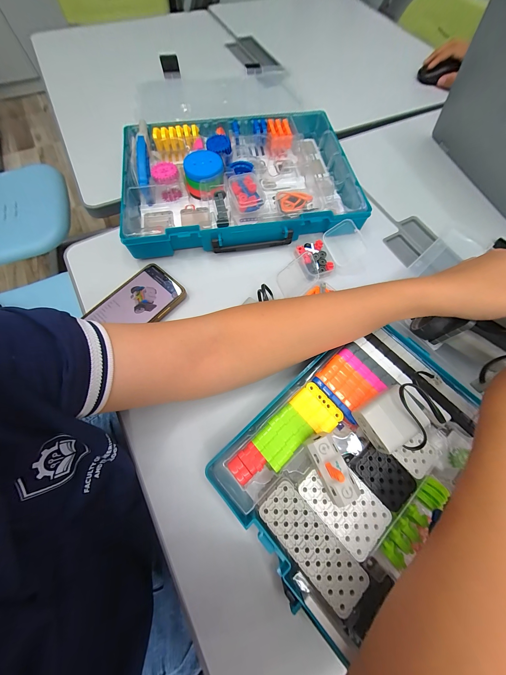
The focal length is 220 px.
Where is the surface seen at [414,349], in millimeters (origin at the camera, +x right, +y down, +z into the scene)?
(187, 14, 260)

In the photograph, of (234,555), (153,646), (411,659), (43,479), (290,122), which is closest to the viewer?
(411,659)

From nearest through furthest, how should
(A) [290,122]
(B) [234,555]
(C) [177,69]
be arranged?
(B) [234,555], (A) [290,122], (C) [177,69]

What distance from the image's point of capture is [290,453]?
0.730 feet

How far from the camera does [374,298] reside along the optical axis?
22.0cm

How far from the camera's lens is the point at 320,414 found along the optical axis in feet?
0.761

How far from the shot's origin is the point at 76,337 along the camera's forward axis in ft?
0.552

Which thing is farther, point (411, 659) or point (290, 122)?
point (290, 122)

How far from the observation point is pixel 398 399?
212 mm

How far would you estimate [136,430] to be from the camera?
0.257m

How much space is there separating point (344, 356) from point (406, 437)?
92mm

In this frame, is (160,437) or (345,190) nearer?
(160,437)

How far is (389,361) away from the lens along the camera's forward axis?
0.252 m

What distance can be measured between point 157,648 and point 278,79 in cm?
99.9

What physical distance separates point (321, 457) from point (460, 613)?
0.347ft

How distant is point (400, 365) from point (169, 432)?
0.274 m

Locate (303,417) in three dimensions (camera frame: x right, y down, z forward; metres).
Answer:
(0.053, 0.084, 0.233)

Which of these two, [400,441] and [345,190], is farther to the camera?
[345,190]

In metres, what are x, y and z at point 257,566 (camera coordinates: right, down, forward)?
(0.005, 0.225, 0.221)

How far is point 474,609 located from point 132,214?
0.529 meters

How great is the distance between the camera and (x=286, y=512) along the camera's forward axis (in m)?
0.204

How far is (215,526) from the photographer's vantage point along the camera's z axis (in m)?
0.234

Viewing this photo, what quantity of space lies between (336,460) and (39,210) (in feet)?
3.494
